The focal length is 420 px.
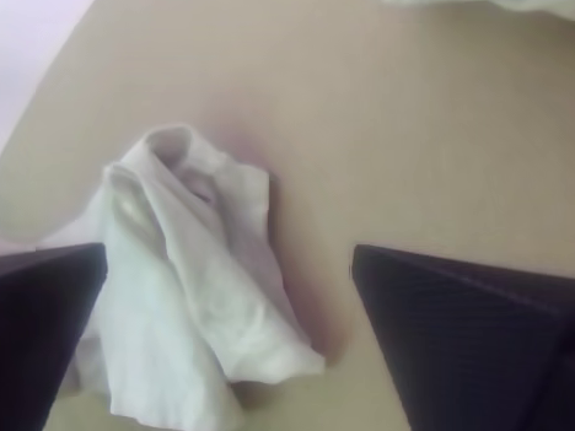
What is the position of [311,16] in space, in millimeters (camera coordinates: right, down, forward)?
(17, -121, 239)

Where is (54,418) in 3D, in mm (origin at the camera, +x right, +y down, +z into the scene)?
(-378, 369, 586)

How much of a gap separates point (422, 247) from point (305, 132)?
0.098 metres

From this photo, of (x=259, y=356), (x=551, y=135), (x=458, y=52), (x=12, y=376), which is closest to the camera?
(x=12, y=376)

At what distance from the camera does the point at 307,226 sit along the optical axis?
0.258 metres

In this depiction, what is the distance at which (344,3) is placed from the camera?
0.736ft

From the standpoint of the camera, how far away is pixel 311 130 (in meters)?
0.250

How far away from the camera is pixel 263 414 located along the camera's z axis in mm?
295

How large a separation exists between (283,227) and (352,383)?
0.110 meters

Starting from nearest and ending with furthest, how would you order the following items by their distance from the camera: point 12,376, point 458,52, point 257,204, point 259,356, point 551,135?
point 12,376, point 551,135, point 458,52, point 259,356, point 257,204

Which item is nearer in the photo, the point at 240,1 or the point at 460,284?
the point at 460,284

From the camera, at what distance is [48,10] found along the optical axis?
1.648 ft

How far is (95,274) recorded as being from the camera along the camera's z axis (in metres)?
0.097

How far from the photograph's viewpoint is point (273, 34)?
258 millimetres

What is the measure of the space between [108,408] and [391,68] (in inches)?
18.62

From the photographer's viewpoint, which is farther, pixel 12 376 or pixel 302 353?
pixel 302 353

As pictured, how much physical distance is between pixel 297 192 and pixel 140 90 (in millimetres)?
189

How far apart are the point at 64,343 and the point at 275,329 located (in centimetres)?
14.7

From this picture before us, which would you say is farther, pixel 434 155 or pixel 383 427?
pixel 383 427

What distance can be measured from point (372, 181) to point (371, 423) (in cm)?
15.1

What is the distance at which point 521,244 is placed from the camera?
0.605 feet

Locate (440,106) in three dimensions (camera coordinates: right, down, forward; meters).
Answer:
(0.080, -0.053, 0.201)

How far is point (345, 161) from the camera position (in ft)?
0.781
